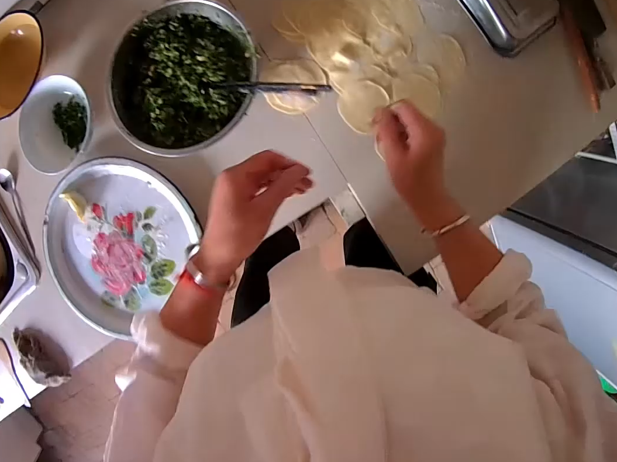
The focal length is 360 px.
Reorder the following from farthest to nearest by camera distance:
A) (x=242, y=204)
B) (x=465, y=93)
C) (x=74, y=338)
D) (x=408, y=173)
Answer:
(x=74, y=338) > (x=465, y=93) > (x=408, y=173) > (x=242, y=204)

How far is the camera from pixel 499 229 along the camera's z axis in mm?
1116

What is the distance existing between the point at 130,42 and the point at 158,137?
0.525 ft

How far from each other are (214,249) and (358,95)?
1.066 ft

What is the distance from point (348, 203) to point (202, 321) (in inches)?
12.83

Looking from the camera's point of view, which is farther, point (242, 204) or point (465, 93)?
point (465, 93)

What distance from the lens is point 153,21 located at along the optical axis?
0.42 meters

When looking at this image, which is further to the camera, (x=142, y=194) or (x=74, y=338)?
(x=74, y=338)

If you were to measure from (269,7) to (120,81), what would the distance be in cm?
24.4

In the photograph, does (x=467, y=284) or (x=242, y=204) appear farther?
(x=467, y=284)

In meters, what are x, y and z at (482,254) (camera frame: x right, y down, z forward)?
(0.196, 0.027, 0.373)

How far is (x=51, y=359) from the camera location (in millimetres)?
583

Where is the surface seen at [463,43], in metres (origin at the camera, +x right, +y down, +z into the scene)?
(0.251, -0.308, 0.492)

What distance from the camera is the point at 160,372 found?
330 mm

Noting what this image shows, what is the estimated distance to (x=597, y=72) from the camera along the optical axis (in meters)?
0.49

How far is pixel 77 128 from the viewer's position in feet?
1.53

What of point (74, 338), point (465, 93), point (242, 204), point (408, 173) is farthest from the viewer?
point (74, 338)

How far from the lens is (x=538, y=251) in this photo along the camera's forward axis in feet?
2.89

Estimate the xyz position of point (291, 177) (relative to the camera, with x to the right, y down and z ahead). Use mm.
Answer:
(-17, -51, 342)

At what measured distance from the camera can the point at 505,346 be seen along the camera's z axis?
0.693 feet

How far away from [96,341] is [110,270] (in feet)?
0.56

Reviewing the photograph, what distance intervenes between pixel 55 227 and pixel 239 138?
1.204ft

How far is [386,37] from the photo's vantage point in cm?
48.5
